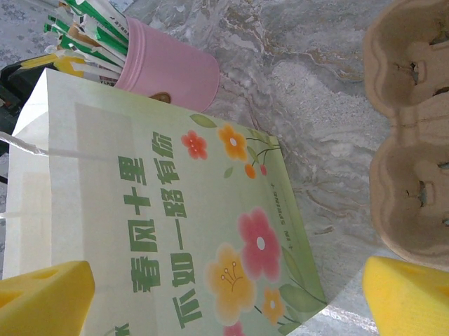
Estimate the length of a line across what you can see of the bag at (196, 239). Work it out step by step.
Actual span ≈ 31.7 cm
Edges: (8, 184), (317, 275)
Span in the image = √((317 - 8)² + (275 - 184)²) = 322 px
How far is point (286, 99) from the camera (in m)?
0.354
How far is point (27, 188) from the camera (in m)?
0.242
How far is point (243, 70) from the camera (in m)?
0.412
